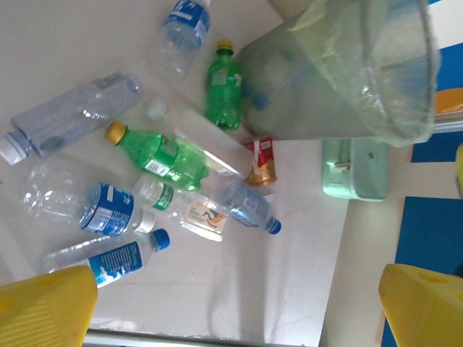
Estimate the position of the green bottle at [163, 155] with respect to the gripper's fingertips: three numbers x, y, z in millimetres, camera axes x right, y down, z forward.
(-98, -59, 306)
